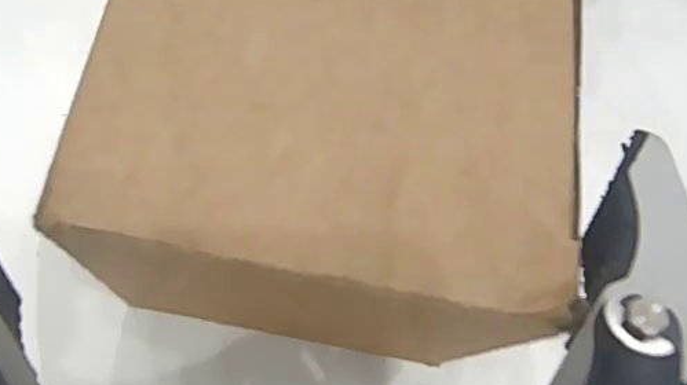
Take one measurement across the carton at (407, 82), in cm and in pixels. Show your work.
Actual size ≈ 8.3 cm
Edge pixels: (100, 22), (579, 116)
Size in pixels = √((579 - 100)² + (116 - 22)²) = 488 px
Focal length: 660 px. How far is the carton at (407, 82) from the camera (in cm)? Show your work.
Distance from the camera = focal length · actual size / size in pixels = 660 · 8.3 / 488 = 11.2 cm
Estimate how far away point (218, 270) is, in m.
0.105
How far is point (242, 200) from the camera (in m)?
0.100
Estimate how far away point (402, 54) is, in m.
0.112
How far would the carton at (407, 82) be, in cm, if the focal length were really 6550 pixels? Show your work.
Distance from the camera = focal length · actual size / size in pixels = 6550 · 8.3 / 488 = 111.4 cm
